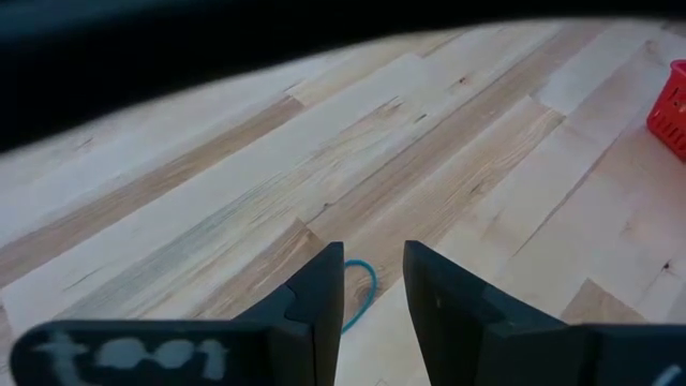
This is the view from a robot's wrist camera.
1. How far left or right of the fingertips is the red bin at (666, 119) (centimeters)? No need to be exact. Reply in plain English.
Laterally, the red bin at (666, 119) lies away from the gripper tips by 27 centimeters to the right.
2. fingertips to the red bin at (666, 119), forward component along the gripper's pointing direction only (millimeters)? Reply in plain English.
Looking down the gripper's axis, the fingertips are behind the red bin at (666, 119) by 213 millimeters.
